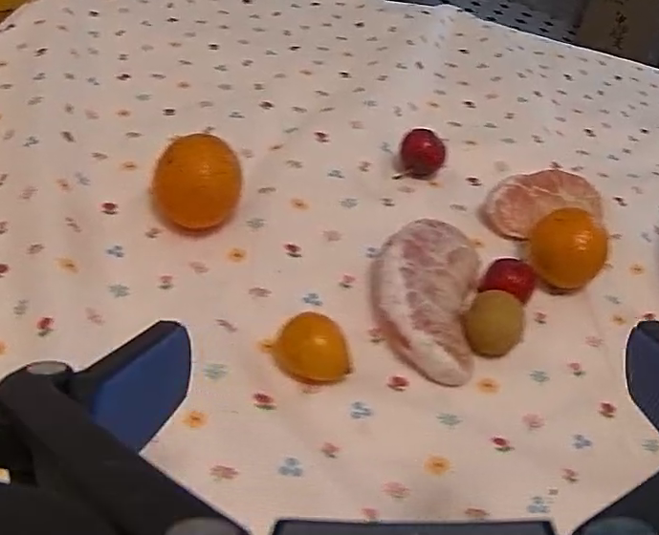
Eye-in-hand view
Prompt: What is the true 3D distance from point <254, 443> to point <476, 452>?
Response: 3.1 inches.

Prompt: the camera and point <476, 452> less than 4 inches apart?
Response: No.

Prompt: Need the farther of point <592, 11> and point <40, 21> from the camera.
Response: Point <592, 11>.

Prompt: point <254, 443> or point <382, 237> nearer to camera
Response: Point <254, 443>.

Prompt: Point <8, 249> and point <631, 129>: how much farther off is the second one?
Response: 7.4 inches.

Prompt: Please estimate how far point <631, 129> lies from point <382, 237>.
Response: 9.6 inches.

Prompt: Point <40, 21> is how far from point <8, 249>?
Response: 7.4 inches.

